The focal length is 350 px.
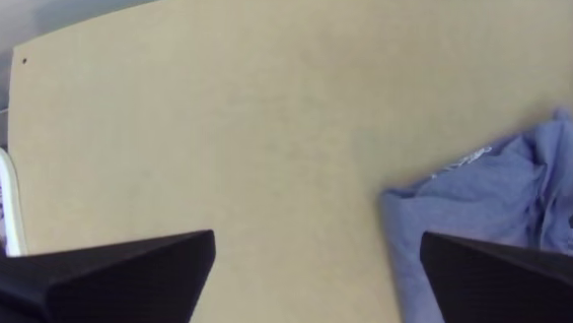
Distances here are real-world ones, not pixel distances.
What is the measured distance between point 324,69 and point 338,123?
0.193 ft

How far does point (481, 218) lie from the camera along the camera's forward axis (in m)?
0.325

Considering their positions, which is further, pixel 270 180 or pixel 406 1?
pixel 406 1

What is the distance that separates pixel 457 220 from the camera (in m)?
0.322

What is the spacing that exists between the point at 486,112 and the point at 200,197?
0.327 m

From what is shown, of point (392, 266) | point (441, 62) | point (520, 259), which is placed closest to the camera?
point (520, 259)

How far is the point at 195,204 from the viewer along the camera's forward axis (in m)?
0.323

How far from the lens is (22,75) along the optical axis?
32.9 cm

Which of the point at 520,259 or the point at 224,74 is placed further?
the point at 224,74

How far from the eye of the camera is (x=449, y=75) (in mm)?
359

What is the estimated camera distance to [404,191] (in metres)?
0.326

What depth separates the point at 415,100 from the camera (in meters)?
0.352

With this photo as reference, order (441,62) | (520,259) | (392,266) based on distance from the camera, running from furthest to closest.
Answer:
1. (441,62)
2. (392,266)
3. (520,259)

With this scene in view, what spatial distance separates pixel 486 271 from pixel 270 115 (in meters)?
0.287

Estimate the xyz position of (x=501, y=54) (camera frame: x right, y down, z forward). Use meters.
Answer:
(0.272, -0.137, 0.370)

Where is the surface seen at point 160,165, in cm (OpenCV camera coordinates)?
(-12.3, 0.4, 32.6)

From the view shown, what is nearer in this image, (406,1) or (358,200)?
(358,200)

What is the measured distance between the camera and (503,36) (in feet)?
1.231

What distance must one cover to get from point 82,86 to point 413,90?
36.2 centimetres

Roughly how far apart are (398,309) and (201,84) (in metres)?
0.301

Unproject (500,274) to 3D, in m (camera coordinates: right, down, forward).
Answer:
(0.046, 0.025, 0.063)

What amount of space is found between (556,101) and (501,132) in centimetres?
12.5

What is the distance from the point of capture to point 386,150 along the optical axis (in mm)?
341
